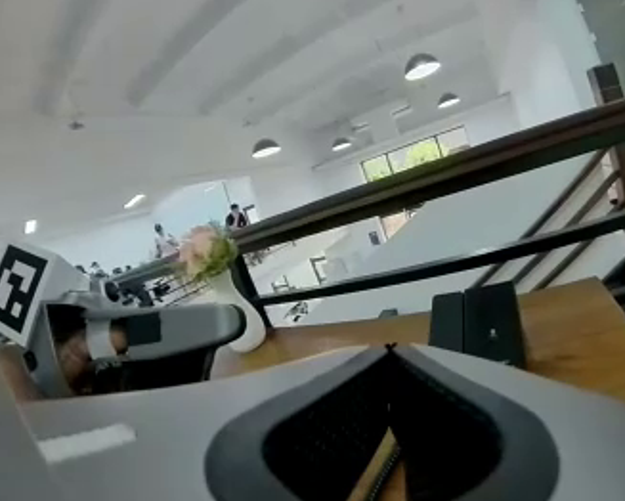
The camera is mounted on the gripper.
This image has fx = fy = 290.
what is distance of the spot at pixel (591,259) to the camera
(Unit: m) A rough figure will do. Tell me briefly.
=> The range from the camera to the spot at pixel (591,259) is 1.45 m.
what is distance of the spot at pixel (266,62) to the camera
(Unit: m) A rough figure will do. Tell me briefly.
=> The range from the camera to the spot at pixel (266,62) is 4.55 m.
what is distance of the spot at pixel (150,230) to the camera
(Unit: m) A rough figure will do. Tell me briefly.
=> The range from the camera to the spot at pixel (150,230) is 6.60 m.
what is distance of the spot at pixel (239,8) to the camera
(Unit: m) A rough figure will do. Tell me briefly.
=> The range from the camera to the spot at pixel (239,8) is 3.24 m.
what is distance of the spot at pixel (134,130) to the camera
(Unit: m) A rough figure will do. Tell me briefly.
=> The range from the camera to the spot at pixel (134,130) is 5.12 m.
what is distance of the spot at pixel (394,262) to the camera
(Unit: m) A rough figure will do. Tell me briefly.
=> The range from the camera to the spot at pixel (394,262) is 2.44 m.
